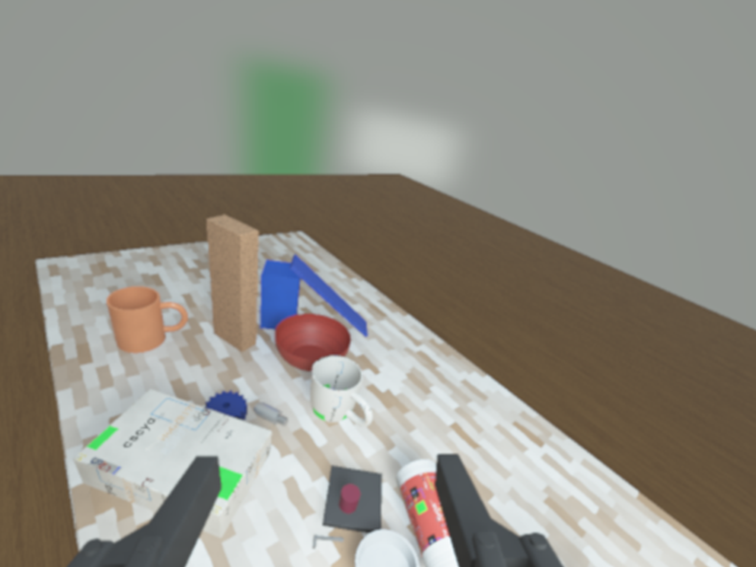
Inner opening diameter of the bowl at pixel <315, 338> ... 12 cm
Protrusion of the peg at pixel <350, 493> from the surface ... 2 cm
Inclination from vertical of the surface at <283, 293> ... 0°
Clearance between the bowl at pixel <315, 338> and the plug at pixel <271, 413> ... 7 cm
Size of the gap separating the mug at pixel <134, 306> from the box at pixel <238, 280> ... 4 cm
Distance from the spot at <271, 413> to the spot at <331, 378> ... 11 cm
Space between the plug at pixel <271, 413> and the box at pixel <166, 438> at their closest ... 4 cm
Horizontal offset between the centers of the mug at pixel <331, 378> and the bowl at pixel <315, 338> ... 11 cm
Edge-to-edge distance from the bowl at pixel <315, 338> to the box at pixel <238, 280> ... 4 cm
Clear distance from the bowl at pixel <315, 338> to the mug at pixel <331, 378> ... 1 cm
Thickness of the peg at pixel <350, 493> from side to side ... 2 cm
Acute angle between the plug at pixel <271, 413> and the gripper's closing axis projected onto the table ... 26°
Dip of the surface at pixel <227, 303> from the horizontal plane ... 90°
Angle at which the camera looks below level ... 28°
